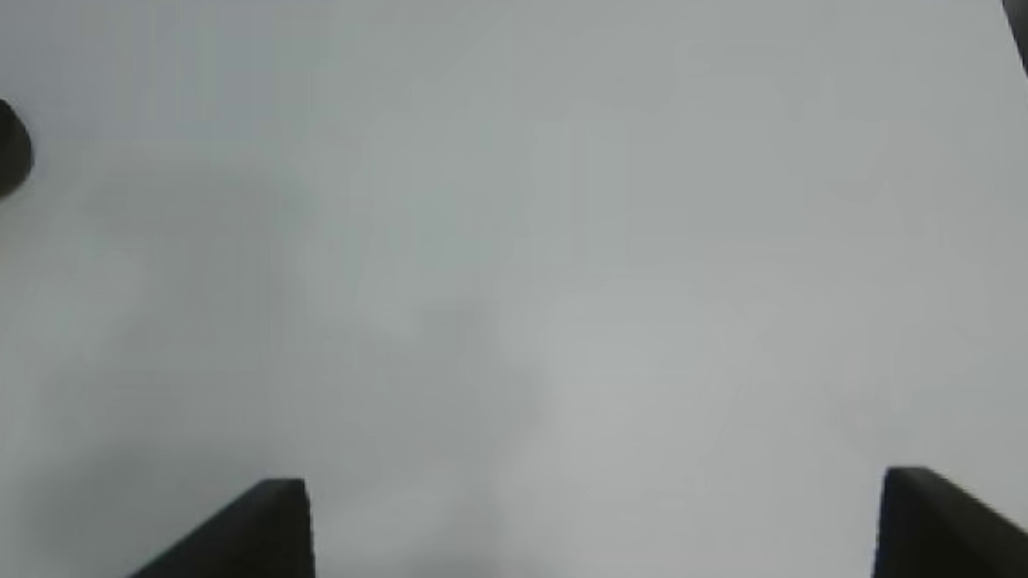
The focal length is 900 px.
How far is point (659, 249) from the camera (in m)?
0.413
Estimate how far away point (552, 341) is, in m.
0.391
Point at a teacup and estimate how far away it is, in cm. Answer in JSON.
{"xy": [2, 147], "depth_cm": 39.5}
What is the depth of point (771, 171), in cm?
43.3
